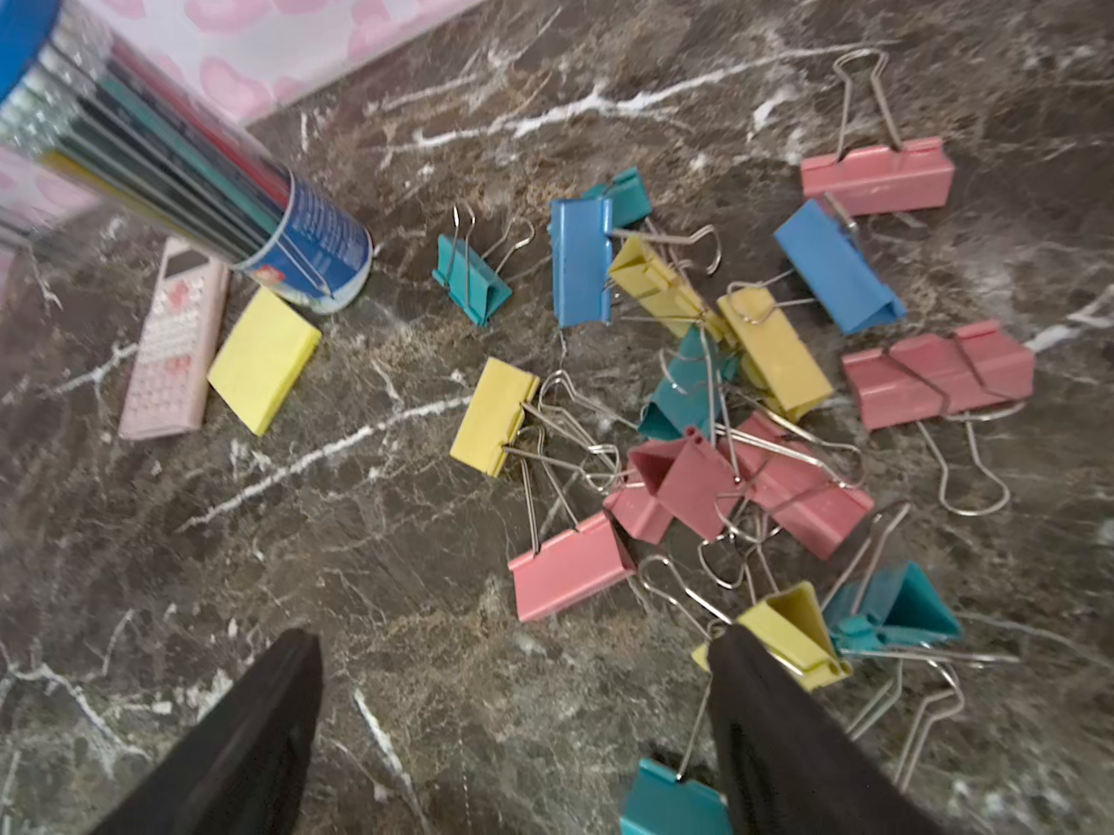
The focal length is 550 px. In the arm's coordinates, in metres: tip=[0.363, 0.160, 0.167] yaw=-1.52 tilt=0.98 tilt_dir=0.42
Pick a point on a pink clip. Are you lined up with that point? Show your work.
Pink clip: at (930, 376)
Where the gripper would land if it went straight down: (689, 636)
Gap right in the image ≈ 0.097 m
Gap up in the image ≈ 0.079 m
Image right, in the arm's axes = (cos(yaw), sin(yaw)) = (cos(-1.52), sin(-1.52)) = (0.051, -0.999)
Image up, in the arm's axes = (-sin(yaw), cos(yaw)) = (0.999, 0.051)
Move = gap right × image right + gap up × image up = 0.097 × (0.051, -0.999) + 0.079 × (0.999, 0.051) = (0.084, -0.093) m
Target = tip + move = (0.363, 0.160) + (0.084, -0.093) = (0.447, 0.067) m
Distance to move = √(0.084² + (-0.093)²) = 0.125 m
Lined up (within 0.02 m)? 0.125 ≥ 0.02, so no
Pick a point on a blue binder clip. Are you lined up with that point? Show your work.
Blue binder clip: at (822, 251)
Where the gripper would land if it went straight down: (689, 636)
Gap right in the image ≈ 0.074 m
Gap up in the image ≈ 0.131 m
Image right, in the arm's axes = (cos(yaw), sin(yaw)) = (cos(-1.52), sin(-1.52)) = (0.051, -0.999)
Image up, in the arm's axes = (-sin(yaw), cos(yaw)) = (0.999, 0.051)
Move = gap right × image right + gap up × image up = 0.074 × (0.051, -0.999) + 0.131 × (0.999, 0.051) = (0.135, -0.067) m
Target = tip + move = (0.363, 0.160) + (0.135, -0.067) = (0.498, 0.093) m
Distance to move = √(0.135² + (-0.067)²) = 0.151 m
Lined up (within 0.02 m)? 0.151 ≥ 0.02, so no
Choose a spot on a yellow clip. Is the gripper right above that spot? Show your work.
Yellow clip: at (491, 420)
Where the gripper would land if it went straight down: (689, 636)
Gap right in the image ≈ -0.080 m
Gap up in the image ≈ 0.089 m
Image right, in the arm's axes = (cos(yaw), sin(yaw)) = (cos(-1.52), sin(-1.52)) = (0.051, -0.999)
Image up, in the arm's axes = (-sin(yaw), cos(yaw)) = (0.999, 0.051)
Move = gap right × image right + gap up × image up = -0.080 × (0.051, -0.999) + 0.089 × (0.999, 0.051) = (0.085, 0.084) m
Target = tip + move = (0.363, 0.160) + (0.085, 0.084) = (0.448, 0.244) m
Distance to move = √(0.085² + 0.084²) = 0.120 m
Lined up (within 0.02 m)? 0.120 ≥ 0.02, so no
